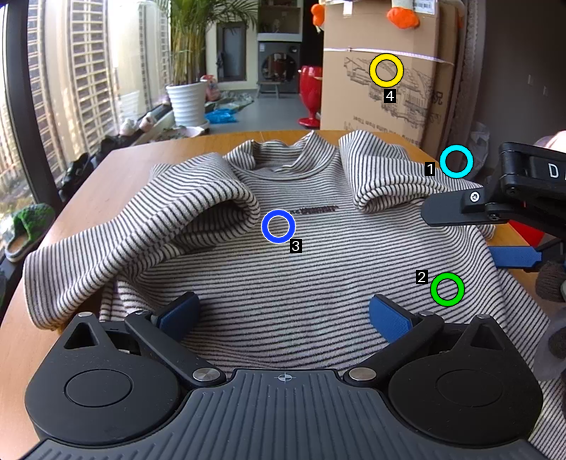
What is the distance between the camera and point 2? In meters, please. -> ~0.158 m
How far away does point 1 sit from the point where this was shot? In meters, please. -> ~1.176 m
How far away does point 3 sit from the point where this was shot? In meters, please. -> ~0.204 m
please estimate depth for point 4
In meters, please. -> ~0.651 m
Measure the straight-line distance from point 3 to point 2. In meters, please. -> ~0.135 m
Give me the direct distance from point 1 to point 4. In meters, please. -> ~0.820 m
